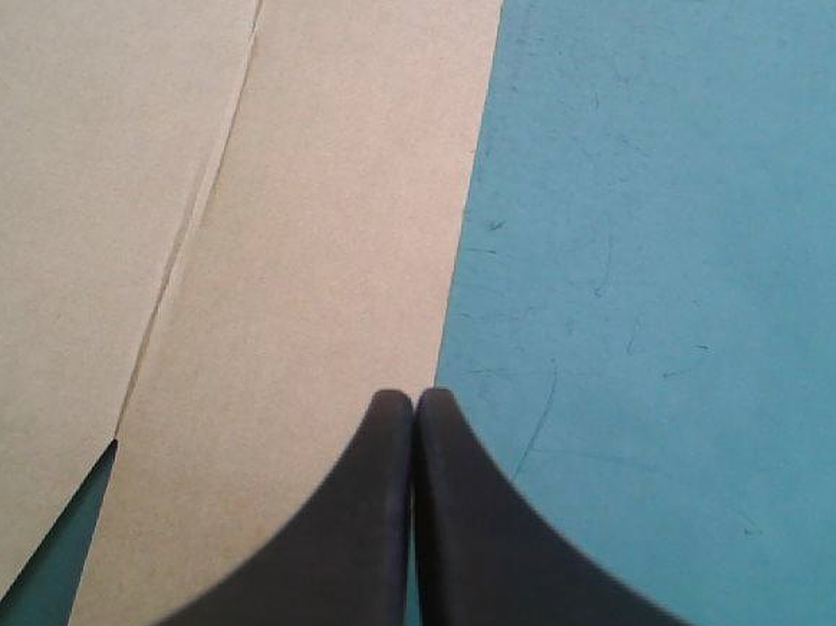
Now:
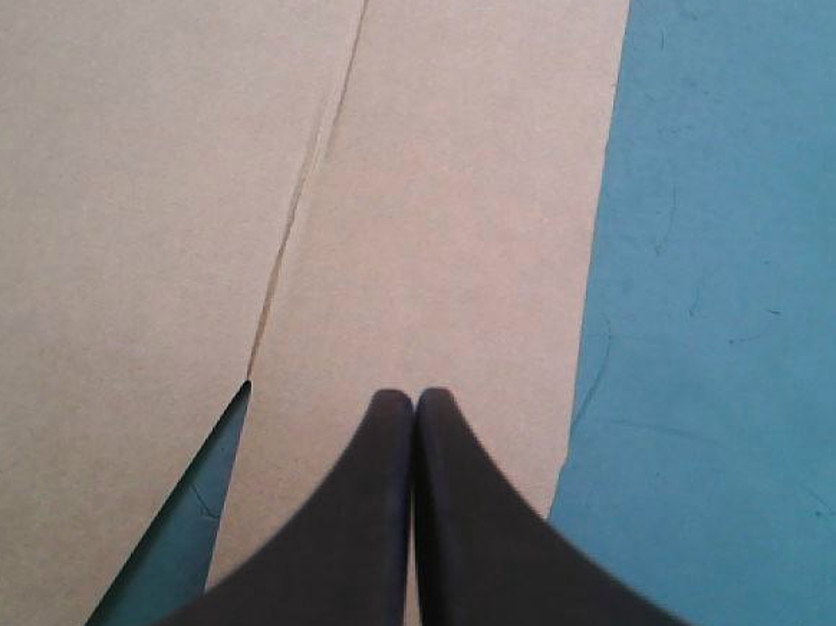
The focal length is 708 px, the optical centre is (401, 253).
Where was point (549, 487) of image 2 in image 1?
hidden
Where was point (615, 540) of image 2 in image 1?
hidden
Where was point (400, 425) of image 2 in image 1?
on the gripper
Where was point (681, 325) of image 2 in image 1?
[620, 361]
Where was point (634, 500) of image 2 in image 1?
[579, 524]
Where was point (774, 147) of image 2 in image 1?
[701, 197]
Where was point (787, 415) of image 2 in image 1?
[717, 442]
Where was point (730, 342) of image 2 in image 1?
[664, 376]
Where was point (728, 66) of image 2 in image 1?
[658, 125]
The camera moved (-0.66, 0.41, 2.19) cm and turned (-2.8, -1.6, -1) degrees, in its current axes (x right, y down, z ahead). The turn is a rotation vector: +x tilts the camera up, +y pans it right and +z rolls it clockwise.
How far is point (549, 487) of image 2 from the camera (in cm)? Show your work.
In image 1: hidden, so can't triangulate
Estimated depth ≈ 21.8 cm
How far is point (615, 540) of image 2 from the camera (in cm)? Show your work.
In image 1: hidden, so can't triangulate
Estimated depth ≈ 21.5 cm
